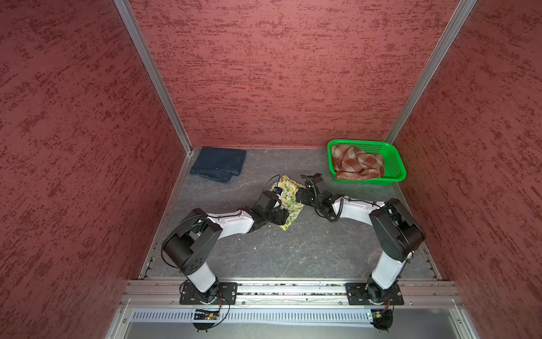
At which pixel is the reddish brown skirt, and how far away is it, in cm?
(349, 163), 111.2 cm
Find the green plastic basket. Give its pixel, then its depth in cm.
(394, 169), 108.6 cm
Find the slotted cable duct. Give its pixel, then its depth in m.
(137, 315), 0.712 m
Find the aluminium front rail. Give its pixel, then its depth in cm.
(142, 290), 134.8 cm
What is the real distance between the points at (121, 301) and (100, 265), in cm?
19.7
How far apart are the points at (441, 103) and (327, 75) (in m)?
0.488
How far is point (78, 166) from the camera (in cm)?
57.6
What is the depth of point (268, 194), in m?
0.728
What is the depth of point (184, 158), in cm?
124.1
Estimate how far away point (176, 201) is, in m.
1.024
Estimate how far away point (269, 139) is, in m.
1.222
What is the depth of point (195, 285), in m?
0.601
